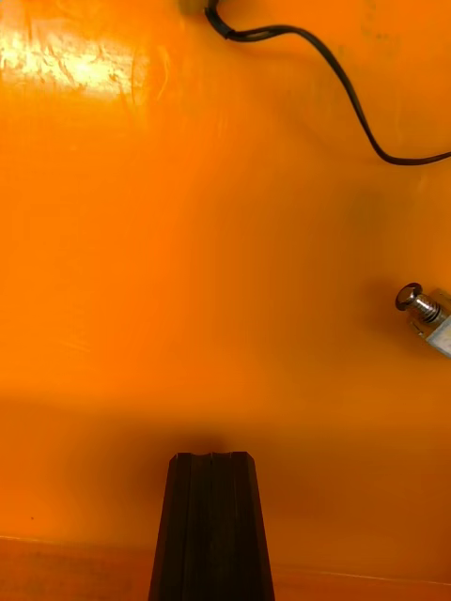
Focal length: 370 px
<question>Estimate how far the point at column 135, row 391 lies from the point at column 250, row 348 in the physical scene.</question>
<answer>3.2 centimetres</answer>
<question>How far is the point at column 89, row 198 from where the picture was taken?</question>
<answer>7.9 centimetres</answer>
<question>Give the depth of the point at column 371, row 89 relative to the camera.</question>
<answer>7.3 centimetres</answer>
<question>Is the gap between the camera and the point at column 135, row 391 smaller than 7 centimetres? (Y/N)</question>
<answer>N</answer>
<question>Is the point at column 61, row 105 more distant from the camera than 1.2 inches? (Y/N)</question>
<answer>Y</answer>
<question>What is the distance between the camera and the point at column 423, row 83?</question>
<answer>7.2 centimetres</answer>
